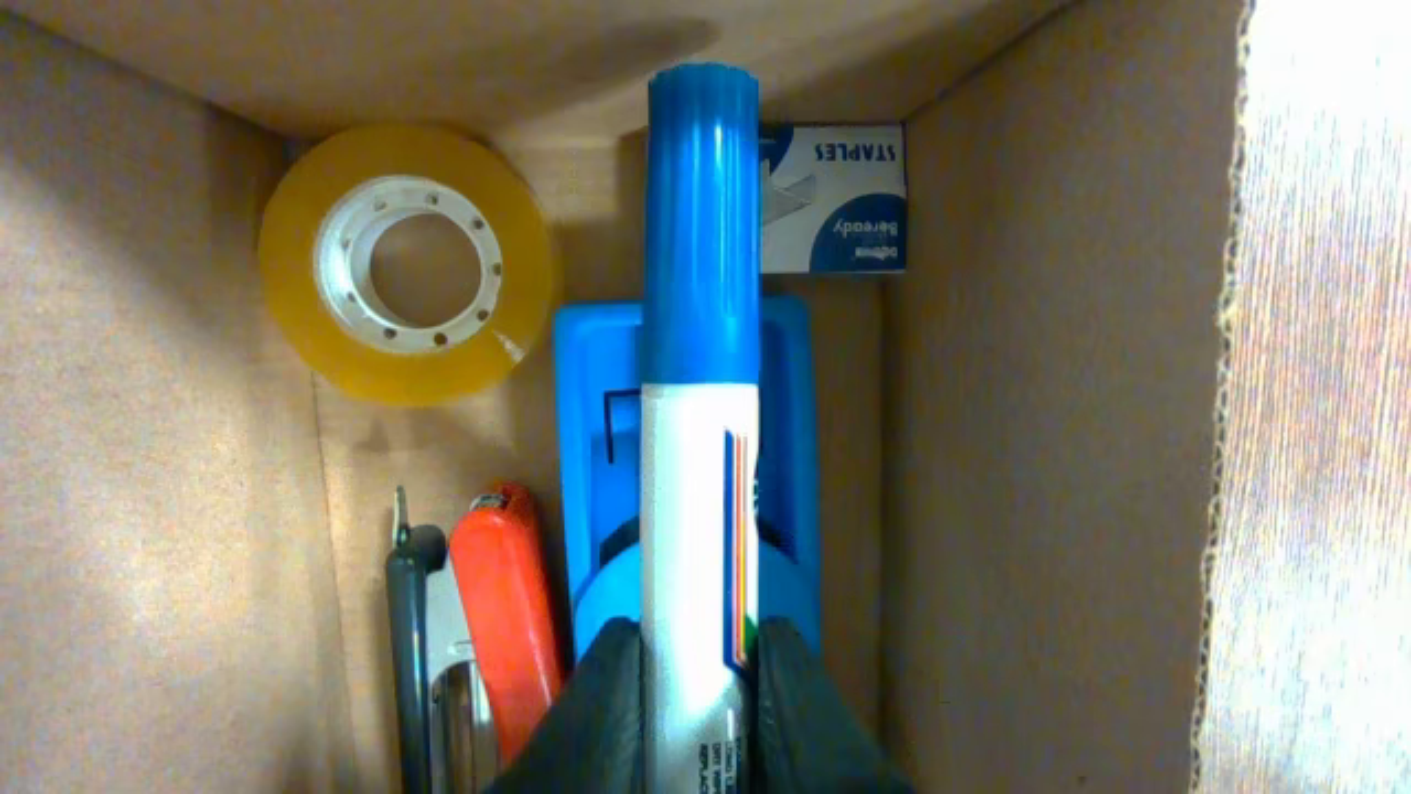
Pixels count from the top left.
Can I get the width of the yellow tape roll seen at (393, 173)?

56 mm.

